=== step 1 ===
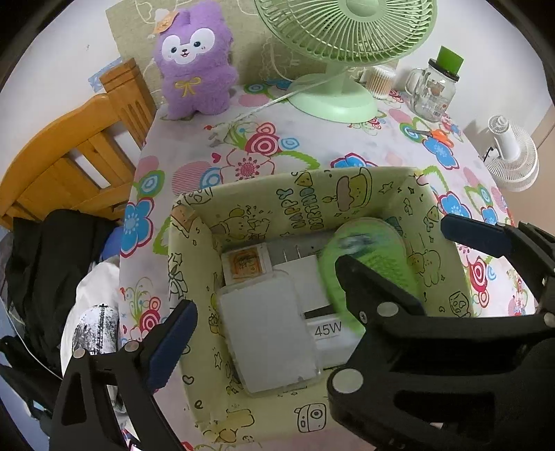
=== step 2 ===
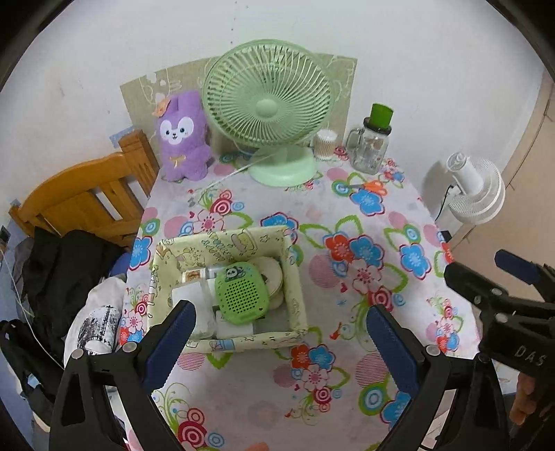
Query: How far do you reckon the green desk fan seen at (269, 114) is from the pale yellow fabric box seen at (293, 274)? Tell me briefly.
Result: I'd say 24.3cm.
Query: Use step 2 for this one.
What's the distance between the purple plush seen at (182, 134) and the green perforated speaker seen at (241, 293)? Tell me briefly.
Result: About 38.0cm apart.
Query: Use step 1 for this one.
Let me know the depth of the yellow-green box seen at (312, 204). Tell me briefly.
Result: The depth is 16.4cm.
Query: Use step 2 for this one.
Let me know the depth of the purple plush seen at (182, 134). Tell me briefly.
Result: It's roughly 40.7cm from the lens.
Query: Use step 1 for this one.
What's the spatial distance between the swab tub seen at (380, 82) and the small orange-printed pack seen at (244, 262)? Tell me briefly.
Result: 44.0cm or so.
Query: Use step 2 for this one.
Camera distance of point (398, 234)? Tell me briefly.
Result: Point (398, 234) sits about 41.0cm away.
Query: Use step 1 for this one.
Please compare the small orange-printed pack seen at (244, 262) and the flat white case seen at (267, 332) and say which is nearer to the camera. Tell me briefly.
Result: The flat white case sits closer.
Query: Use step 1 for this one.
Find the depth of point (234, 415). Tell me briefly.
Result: Looks like 9.9cm.
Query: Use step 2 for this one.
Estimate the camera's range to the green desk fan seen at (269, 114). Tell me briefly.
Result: 29.0cm, roughly.
